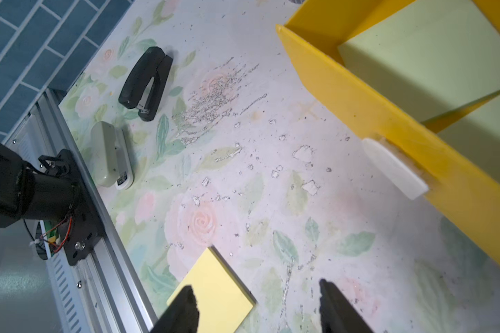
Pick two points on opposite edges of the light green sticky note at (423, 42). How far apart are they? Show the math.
True size ≈ 7.4 cm
Edges: (403, 8), (461, 106)
Size in pixels = √((461 - 403)² + (106 - 8)²) = 114 px
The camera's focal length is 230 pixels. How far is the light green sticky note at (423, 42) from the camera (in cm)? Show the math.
Depth = focal length × true size / size in pixels = 230 × 7.4 / 114 = 14.9 cm
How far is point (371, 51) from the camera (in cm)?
16.2
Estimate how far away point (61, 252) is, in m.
0.37
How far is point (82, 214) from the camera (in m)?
0.36
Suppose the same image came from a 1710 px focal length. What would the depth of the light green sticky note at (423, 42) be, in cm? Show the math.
Depth = focal length × true size / size in pixels = 1710 × 7.4 / 114 = 111.0 cm
